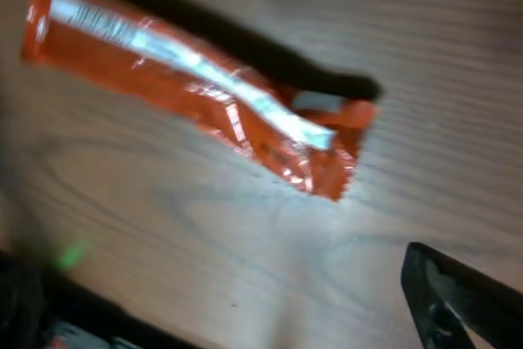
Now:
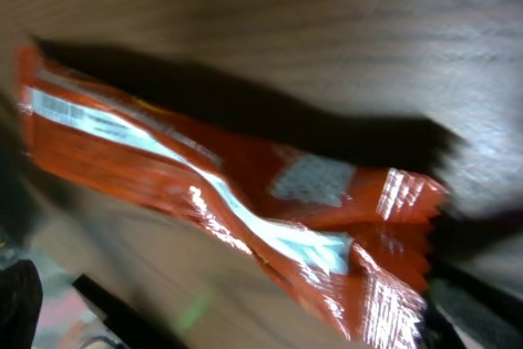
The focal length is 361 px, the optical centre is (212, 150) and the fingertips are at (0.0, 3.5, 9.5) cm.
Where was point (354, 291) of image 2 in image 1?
[328, 163]
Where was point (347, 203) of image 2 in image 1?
[339, 115]
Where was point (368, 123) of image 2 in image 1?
[338, 78]
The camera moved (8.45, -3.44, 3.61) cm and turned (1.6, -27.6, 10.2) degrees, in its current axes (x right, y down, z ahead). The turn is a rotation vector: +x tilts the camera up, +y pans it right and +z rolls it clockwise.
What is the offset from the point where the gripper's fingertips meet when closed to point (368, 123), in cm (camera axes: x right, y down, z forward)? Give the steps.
Match in image 1: (338, 78)
Lens distortion: small
Without the rotation = (338, 78) rotated by (-1.6, 27.6, -10.2) degrees = (570, 17)
Disparity in x = 570 - 368 = 202 px
Pixels from centre = 570 - 212 = 358 px
Depth = (focal length * move right - pixels from centre * move ahead) / disparity = (361 * 8.45 - 358 * 3.61) / 202 = (3050.45 - 1292.38) / 202 = 1758.07 / 202 = 8.7 cm
Right of the camera = (x - centre x) * depth / focal length = (368 - 212) * 8.7 / 361 = 3.8 cm
Down from the camera = (y - centre y) * depth / focal length = (123 - 150) * 8.7 / 361 = -0.7 cm
From the fingertips = (right, down, depth) - fingertips = (3.8, -0.7, 8.7) - (0.0, 3.5, 9.5) = (3.8, -4.2, -0.8) cm
Would the fingertips close on that exact spot? no
